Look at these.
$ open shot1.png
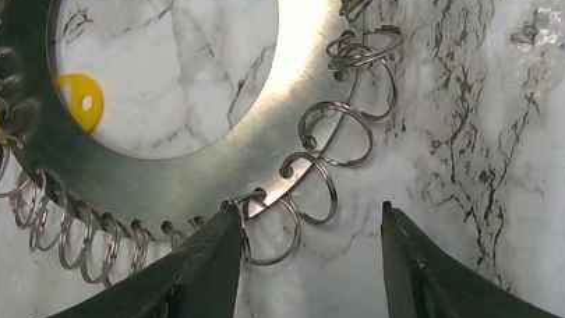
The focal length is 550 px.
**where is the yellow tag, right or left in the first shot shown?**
left

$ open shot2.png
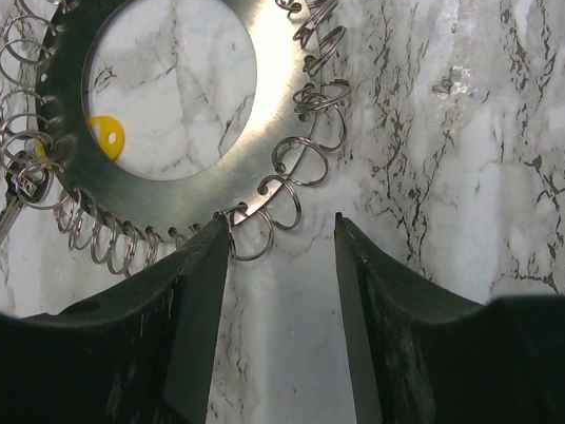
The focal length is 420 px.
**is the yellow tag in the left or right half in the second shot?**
left

